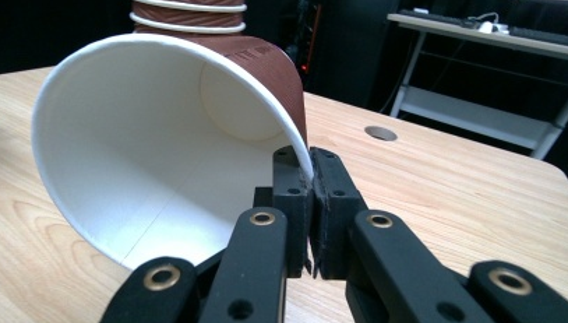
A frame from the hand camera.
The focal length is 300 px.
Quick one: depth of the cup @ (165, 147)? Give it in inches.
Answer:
6.7
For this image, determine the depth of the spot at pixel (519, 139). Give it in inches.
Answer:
61.8
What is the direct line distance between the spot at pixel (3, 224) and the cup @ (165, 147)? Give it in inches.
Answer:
6.4
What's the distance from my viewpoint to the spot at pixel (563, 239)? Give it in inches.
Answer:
11.8
